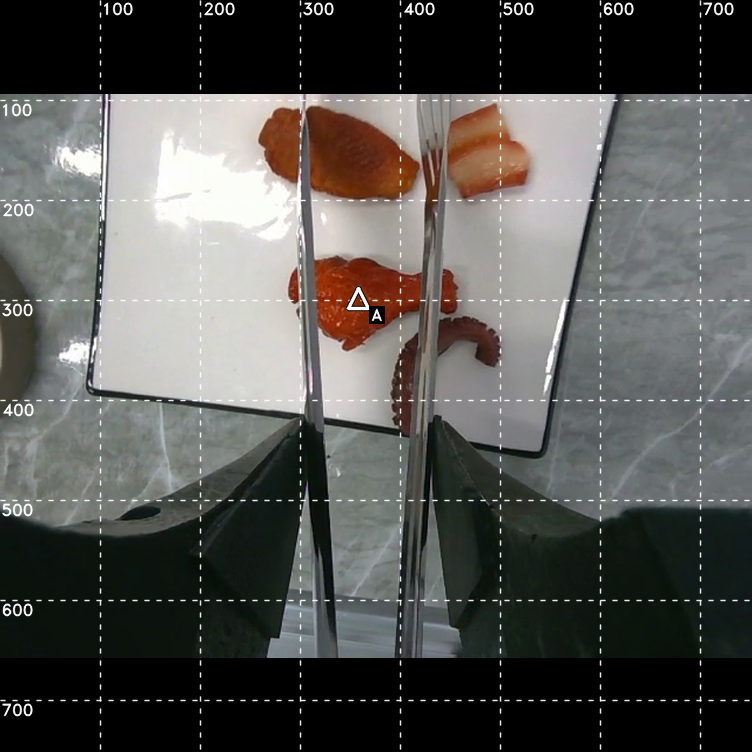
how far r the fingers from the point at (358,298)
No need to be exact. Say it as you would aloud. six centimetres
